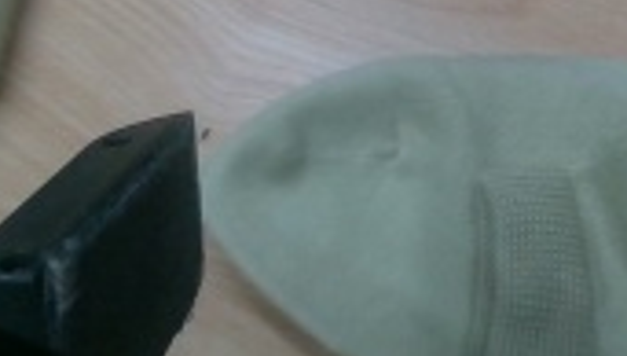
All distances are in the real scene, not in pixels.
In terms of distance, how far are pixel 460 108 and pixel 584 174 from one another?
2.9 cm

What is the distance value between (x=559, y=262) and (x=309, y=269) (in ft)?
0.15

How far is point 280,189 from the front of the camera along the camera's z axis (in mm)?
163

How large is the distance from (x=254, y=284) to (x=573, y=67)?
0.08 meters

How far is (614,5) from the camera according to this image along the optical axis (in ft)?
0.54

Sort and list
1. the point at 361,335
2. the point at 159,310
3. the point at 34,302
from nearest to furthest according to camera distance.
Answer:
the point at 34,302 → the point at 159,310 → the point at 361,335

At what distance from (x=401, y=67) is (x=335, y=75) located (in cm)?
1.4

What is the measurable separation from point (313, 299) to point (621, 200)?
6.2 cm

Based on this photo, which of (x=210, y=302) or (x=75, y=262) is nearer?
(x=75, y=262)

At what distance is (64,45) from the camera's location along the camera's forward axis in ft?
0.62

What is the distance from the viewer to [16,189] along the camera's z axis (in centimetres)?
17.6

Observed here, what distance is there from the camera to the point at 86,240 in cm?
7.1

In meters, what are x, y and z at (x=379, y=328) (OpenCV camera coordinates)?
(0.013, 0.028, 0.148)

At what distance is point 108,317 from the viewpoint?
0.07 metres

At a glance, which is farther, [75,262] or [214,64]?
[214,64]

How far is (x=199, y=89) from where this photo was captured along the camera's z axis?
0.582ft

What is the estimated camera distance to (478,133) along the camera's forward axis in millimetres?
159

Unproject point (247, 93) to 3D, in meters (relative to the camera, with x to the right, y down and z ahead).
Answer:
(-0.014, -0.018, 0.175)

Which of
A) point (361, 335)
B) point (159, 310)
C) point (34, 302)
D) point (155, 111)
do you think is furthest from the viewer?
point (155, 111)

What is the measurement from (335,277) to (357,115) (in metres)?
0.03

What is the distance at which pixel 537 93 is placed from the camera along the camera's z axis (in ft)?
0.53

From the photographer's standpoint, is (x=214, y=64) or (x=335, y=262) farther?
(x=214, y=64)

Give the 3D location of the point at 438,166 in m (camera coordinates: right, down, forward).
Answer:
(0.025, -0.002, 0.159)
